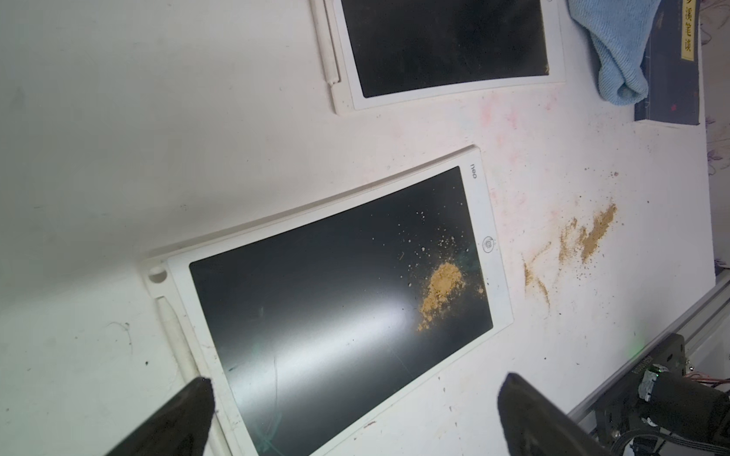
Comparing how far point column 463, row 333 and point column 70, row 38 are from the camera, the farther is point column 463, row 333.
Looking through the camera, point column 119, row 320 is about 151 millimeters away.
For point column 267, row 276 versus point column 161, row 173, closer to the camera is point column 161, row 173.
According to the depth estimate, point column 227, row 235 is 171 millimeters from the camera.
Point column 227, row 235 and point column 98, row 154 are 72 millimeters apart.
